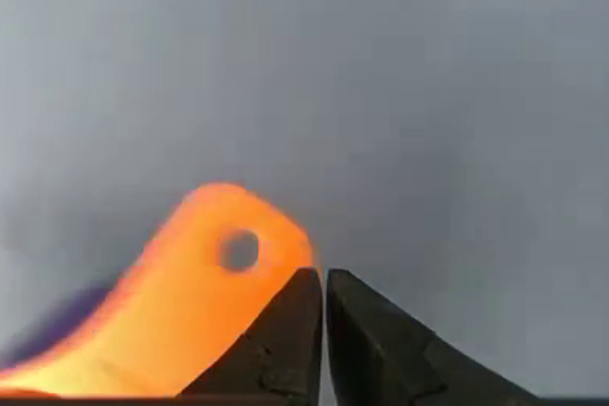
the small orange plastic measuring cup @ (184, 304) lateral side relative to the gripper: left
TCP approach distance the small orange plastic measuring cup @ (184, 304) (metres): 0.04
